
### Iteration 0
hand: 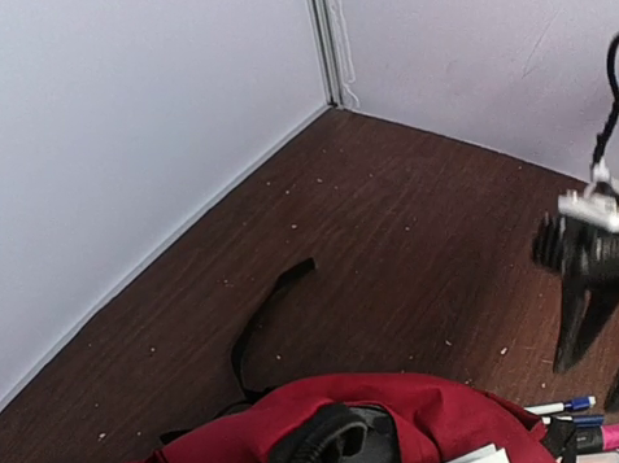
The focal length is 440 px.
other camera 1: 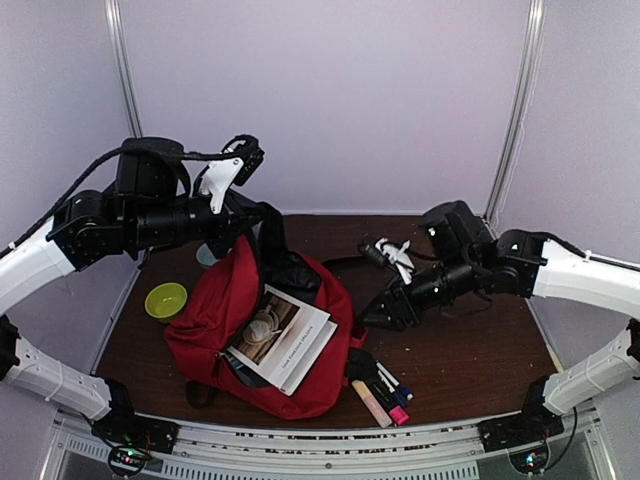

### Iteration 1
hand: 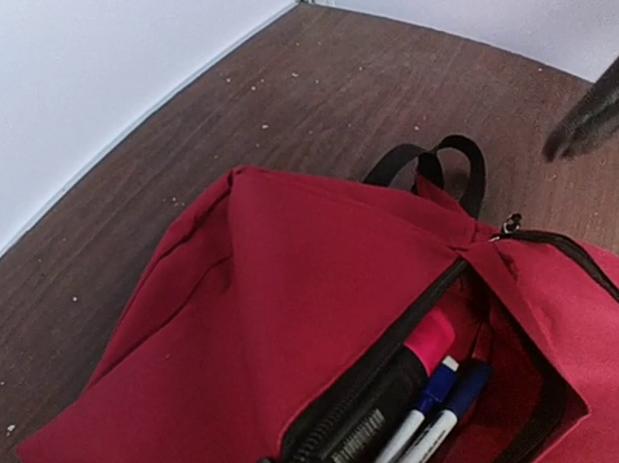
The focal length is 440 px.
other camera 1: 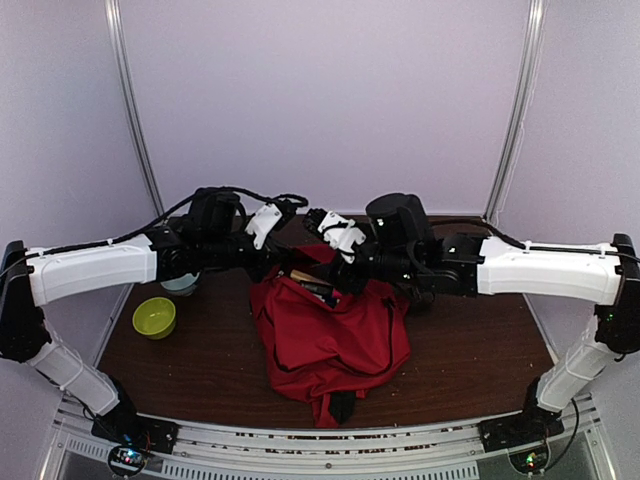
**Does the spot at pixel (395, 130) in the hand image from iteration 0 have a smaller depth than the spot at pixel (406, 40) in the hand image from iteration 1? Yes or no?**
no

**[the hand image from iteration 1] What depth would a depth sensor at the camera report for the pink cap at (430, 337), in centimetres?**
21.9 cm

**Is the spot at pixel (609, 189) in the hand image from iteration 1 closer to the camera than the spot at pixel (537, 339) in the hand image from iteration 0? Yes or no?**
yes

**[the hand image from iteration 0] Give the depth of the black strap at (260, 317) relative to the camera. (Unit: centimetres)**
56.6 cm

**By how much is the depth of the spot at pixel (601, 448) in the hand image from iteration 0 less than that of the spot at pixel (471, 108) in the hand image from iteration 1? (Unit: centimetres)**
13.8 cm

